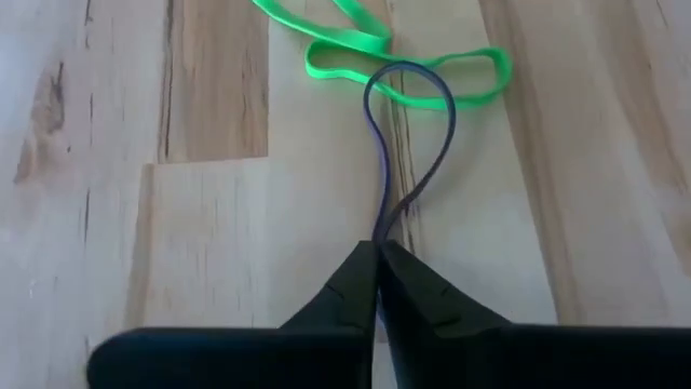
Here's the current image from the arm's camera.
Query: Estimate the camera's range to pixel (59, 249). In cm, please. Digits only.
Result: 11.3
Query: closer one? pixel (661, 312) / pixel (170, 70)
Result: pixel (661, 312)
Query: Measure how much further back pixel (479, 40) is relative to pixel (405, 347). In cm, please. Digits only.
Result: 6.4
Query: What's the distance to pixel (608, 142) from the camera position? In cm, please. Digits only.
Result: 12.4
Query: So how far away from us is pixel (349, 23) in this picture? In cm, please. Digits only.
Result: 14.0
